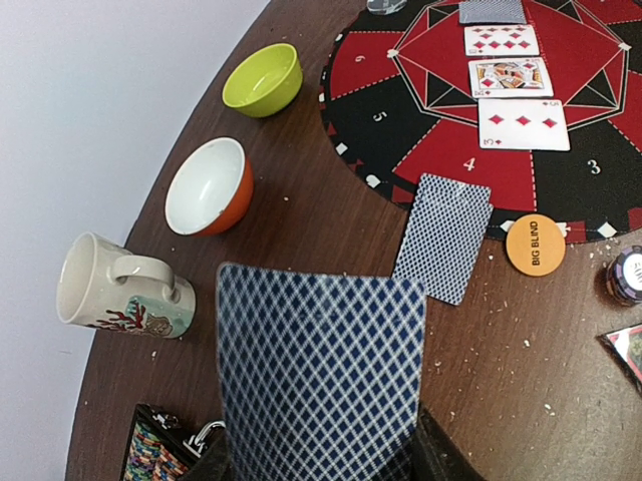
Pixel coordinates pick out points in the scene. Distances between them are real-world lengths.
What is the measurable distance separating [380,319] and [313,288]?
18mm

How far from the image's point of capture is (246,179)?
322 mm

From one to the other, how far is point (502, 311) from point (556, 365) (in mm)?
60

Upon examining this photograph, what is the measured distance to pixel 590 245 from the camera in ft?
0.69

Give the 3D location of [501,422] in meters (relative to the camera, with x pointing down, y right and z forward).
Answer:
(0.124, 0.122, 0.200)

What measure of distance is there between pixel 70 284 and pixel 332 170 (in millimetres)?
302

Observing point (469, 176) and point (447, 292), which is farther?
point (469, 176)

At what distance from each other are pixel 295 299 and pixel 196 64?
0.59m

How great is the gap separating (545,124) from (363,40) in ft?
0.88

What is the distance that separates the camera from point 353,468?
0.07 metres

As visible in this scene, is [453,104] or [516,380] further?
[453,104]

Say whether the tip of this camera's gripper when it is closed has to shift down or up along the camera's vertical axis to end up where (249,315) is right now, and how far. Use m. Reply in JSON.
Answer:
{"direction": "up", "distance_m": 0.037}

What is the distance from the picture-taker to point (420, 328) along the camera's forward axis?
0.260 feet

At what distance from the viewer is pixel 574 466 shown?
16.3 centimetres

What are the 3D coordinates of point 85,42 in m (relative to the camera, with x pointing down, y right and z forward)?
(-0.304, -0.359, 0.338)

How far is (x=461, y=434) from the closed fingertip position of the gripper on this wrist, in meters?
0.17

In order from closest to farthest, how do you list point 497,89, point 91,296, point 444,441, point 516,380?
point 444,441, point 516,380, point 91,296, point 497,89

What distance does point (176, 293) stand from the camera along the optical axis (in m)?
0.33

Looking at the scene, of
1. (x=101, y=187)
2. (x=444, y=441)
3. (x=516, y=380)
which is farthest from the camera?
(x=101, y=187)

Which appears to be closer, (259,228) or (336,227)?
(336,227)

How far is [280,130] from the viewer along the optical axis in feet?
1.31

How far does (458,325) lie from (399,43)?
0.34 meters

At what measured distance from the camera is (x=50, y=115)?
33.4 centimetres

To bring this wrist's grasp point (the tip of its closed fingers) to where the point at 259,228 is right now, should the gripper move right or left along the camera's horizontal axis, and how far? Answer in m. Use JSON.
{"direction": "left", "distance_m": 0.078}

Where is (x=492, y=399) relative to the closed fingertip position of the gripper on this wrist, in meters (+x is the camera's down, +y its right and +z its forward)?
(0.055, 0.116, 0.116)

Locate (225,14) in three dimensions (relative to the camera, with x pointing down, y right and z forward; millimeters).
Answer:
(-452, -202, 516)

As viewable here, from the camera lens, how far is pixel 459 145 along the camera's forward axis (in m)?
0.28
